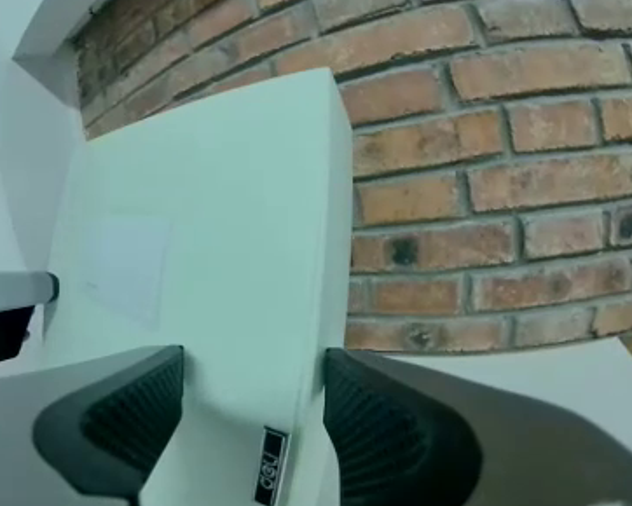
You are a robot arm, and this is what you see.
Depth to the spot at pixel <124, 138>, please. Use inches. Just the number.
3.9
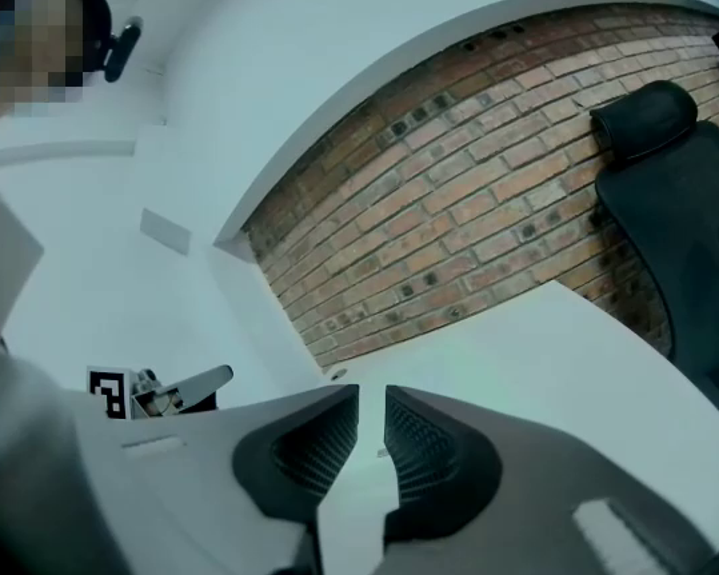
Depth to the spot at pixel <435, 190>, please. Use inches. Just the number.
18.6
